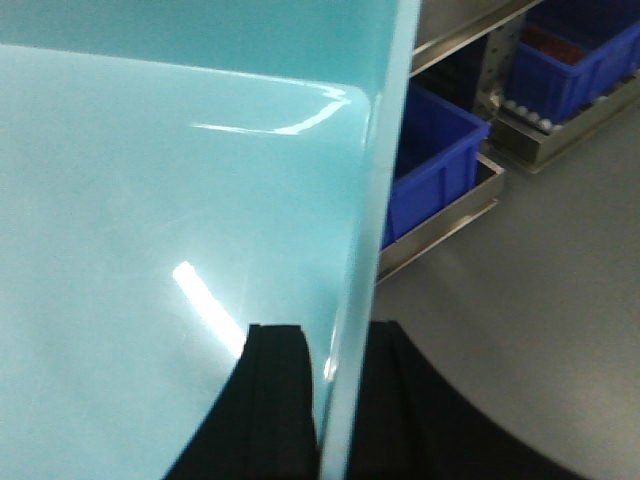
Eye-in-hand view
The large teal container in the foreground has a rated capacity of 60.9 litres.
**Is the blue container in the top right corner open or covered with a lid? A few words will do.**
It's open

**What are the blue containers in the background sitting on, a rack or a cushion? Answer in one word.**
Rack

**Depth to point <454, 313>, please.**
around 40.7 in

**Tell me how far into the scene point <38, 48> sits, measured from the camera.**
around 8.7 in

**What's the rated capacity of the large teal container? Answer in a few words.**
60.9 litres

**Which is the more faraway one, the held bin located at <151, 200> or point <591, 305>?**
point <591, 305>

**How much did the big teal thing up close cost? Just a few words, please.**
Can't tell from the photo

